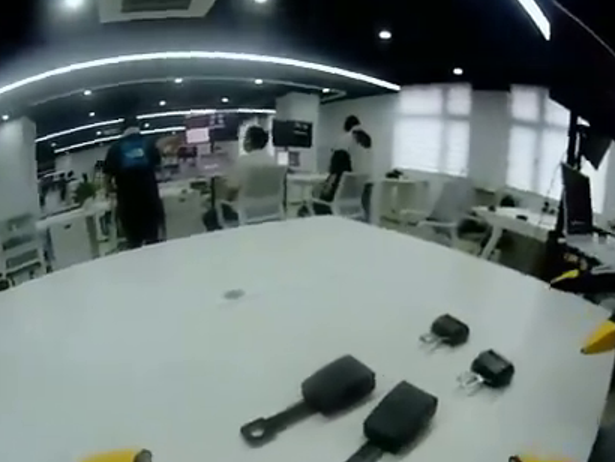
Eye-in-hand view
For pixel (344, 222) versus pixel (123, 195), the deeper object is pixel (123, 195).
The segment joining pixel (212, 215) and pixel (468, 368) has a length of 3.27 m.
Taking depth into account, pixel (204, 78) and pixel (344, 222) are 4.99 m apart.
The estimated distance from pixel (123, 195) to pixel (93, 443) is 2.82 m.
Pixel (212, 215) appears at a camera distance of 3.36 m.
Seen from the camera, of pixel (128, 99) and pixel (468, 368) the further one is pixel (128, 99).
